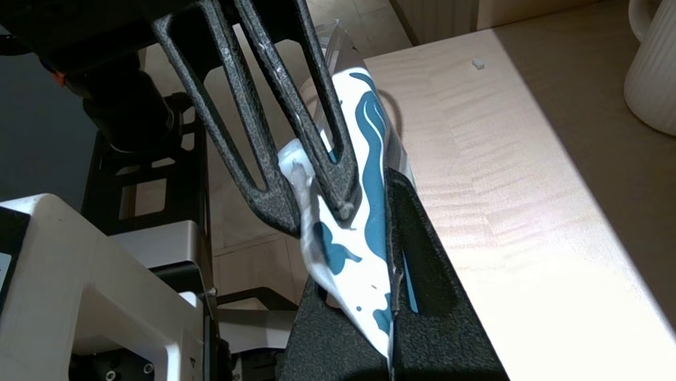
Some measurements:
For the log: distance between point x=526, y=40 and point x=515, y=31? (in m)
Looks like 0.017 m.
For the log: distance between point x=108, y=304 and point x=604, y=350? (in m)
Looks like 0.314 m.
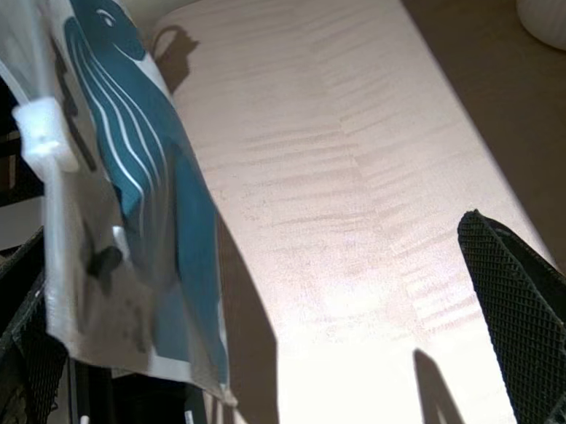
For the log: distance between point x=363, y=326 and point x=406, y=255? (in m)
Looks like 0.049 m.
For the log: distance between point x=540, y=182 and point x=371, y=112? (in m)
Looks like 0.111 m.
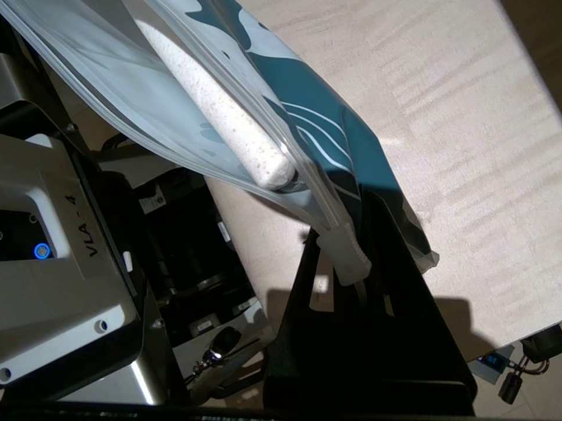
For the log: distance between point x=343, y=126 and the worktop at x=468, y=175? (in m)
Looks like 0.137 m.
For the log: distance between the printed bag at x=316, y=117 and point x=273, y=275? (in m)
Looks like 0.146 m.
